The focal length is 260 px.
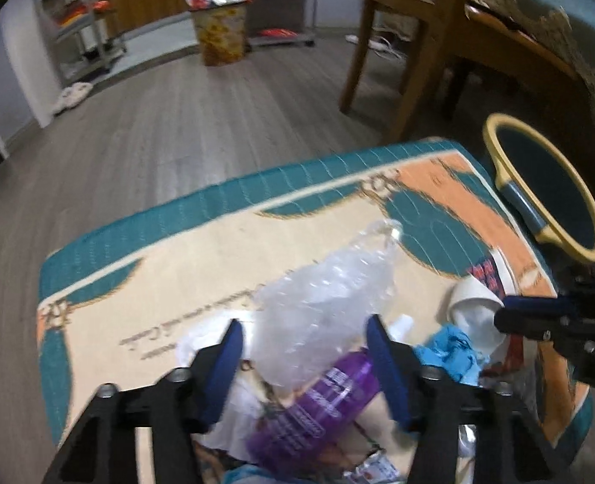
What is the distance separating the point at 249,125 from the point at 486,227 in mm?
622

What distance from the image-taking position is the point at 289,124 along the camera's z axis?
0.654 meters

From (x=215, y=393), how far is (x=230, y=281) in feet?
0.369

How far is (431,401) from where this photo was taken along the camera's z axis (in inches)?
2.29

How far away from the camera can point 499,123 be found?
0.274 m

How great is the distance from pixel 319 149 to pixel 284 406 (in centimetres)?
56.3

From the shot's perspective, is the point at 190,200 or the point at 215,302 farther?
the point at 190,200

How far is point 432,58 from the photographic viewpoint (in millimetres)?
276

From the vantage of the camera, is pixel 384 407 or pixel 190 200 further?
pixel 190 200

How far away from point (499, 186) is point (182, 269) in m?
0.318

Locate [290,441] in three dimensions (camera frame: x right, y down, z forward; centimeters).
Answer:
(-0.5, 10.0, 10.6)

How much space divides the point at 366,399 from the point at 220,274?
12.7 centimetres

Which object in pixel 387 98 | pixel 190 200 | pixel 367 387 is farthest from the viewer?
pixel 387 98

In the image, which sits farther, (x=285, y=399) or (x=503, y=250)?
(x=503, y=250)

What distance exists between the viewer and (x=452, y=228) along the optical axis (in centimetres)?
20.6

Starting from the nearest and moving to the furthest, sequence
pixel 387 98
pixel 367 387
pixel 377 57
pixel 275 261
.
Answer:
pixel 367 387
pixel 275 261
pixel 387 98
pixel 377 57

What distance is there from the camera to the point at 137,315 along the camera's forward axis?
0.163m

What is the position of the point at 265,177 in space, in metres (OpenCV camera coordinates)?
(-0.028, -0.057, 0.226)

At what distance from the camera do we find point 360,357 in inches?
5.30

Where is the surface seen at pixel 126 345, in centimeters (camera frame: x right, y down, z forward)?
(-12.6, 7.3, 15.1)

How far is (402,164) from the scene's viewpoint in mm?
241

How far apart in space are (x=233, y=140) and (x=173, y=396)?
64.9 centimetres

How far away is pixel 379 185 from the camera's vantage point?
227 mm
